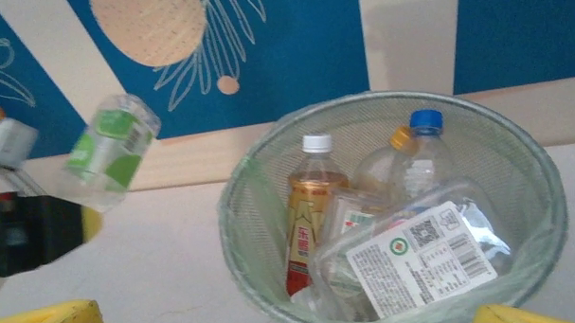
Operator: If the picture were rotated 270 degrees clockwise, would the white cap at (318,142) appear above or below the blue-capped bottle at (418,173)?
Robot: Below
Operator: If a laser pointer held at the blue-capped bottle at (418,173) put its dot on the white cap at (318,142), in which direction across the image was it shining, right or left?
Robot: Left
